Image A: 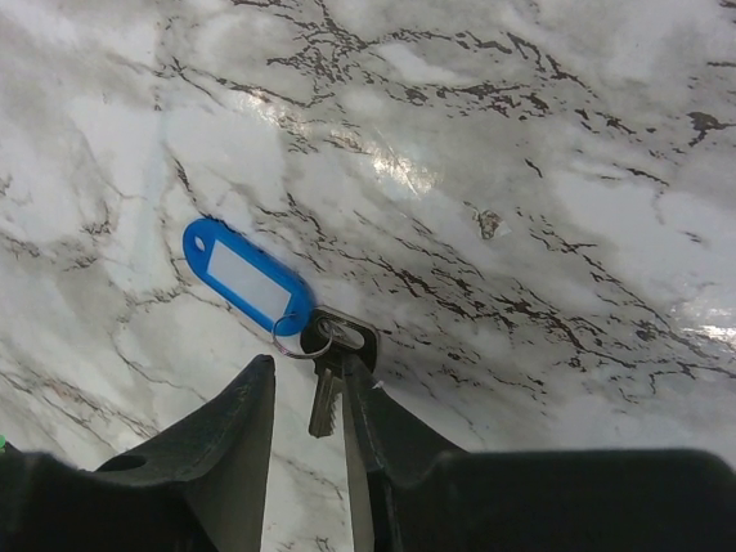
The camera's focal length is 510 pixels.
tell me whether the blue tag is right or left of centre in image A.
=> left
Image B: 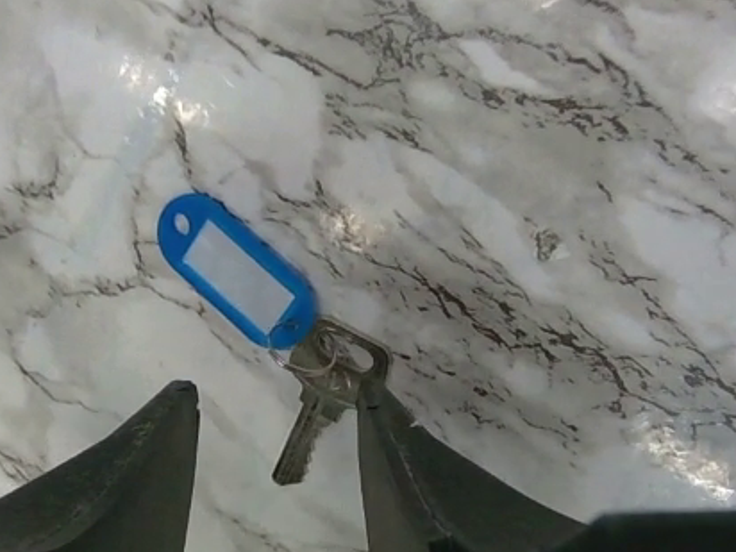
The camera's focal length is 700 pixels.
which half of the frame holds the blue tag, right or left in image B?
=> left
